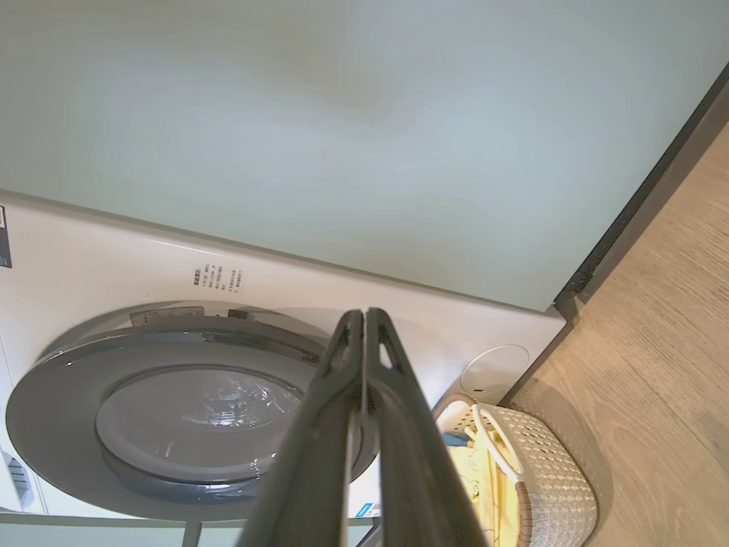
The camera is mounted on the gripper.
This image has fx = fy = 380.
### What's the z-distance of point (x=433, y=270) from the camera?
The depth is 0.426 meters.

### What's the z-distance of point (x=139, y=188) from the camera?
The depth is 0.317 meters.

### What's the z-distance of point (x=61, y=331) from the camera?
The depth is 0.385 meters.

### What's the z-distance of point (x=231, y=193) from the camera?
The depth is 0.335 meters.

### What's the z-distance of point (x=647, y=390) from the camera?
The depth is 0.431 meters.

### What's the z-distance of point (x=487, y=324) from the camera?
The depth is 0.493 meters.

